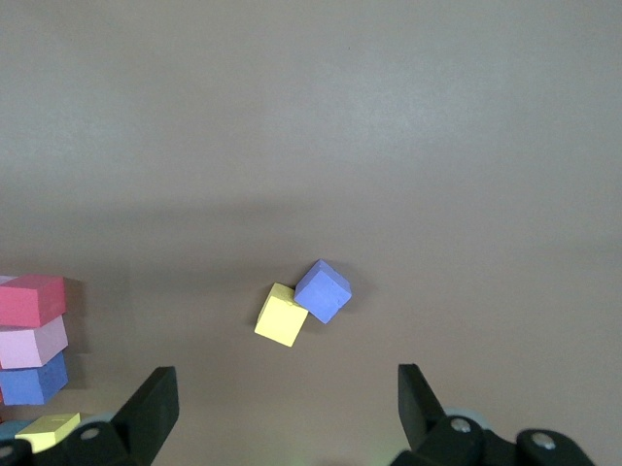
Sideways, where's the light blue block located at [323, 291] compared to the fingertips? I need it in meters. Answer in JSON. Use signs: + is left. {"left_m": -0.028}
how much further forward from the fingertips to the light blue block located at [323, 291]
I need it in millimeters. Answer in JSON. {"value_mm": 360}
